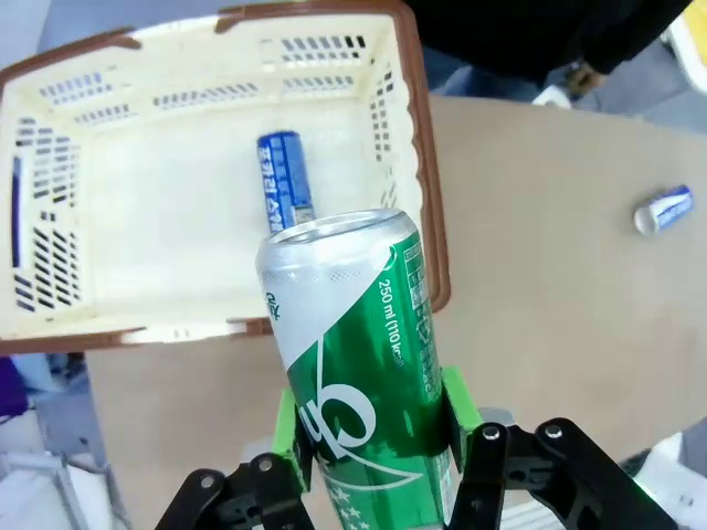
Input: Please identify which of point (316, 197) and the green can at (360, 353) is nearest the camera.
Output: The green can at (360, 353).
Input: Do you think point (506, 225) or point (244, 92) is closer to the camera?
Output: Point (244, 92).
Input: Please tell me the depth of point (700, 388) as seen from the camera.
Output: About 641 mm.
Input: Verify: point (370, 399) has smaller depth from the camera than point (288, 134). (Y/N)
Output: Y.
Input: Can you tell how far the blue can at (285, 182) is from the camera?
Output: About 416 mm.
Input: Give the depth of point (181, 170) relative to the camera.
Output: About 434 mm.
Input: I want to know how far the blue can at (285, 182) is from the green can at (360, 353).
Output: About 352 mm.
